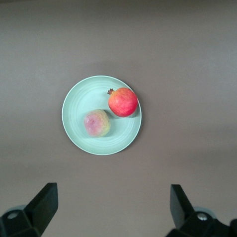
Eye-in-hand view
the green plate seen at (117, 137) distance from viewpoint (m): 0.569
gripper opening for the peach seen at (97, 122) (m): 0.066
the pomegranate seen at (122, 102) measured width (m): 0.078
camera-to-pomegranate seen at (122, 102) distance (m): 0.486
